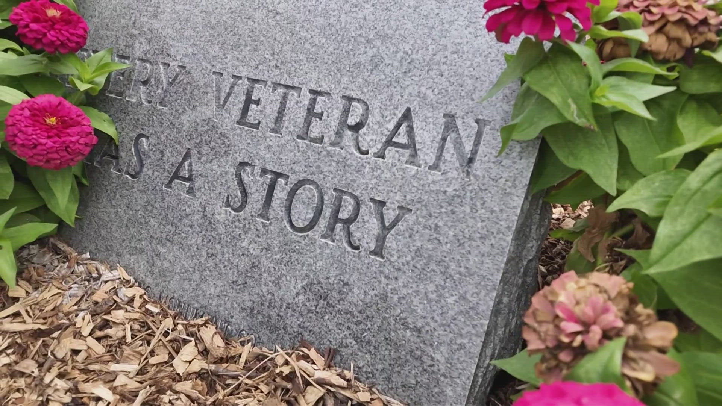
I'd like the real length of the carved letter near 342,221, please. No need to be exact.
0.05 m
Teleop here, how wide is the green leaf near 564,84 so I can set the jaws? No need to be exact.
0.03 m
Need the pink zinnia flower near 577,395's length. No need to be exact.
0.06 m
which is nearer, the pink zinnia flower near 577,395 or the green leaf near 564,84
The pink zinnia flower
